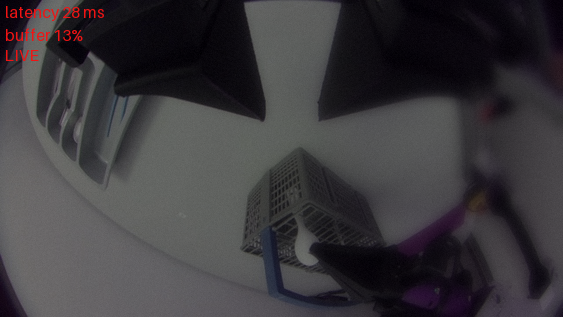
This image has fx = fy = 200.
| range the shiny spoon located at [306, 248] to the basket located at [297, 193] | 7.5 cm |
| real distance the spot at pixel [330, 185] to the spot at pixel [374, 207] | 20.5 cm |
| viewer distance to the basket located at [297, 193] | 24.7 cm |
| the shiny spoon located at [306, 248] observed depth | 19.3 cm |
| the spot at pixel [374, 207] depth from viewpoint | 43.6 cm |
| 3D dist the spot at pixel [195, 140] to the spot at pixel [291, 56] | 19.3 cm |
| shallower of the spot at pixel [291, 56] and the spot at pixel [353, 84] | the spot at pixel [353, 84] |
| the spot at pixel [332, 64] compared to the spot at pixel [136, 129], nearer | the spot at pixel [332, 64] |
